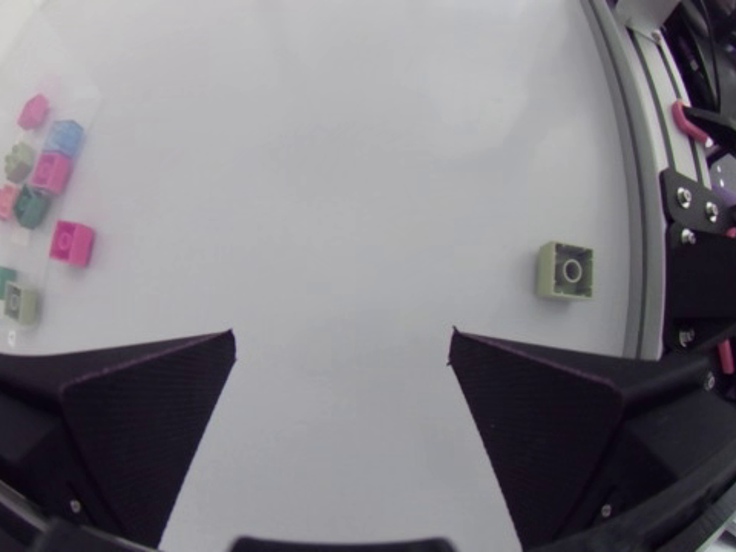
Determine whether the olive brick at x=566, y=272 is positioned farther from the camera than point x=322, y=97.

No.

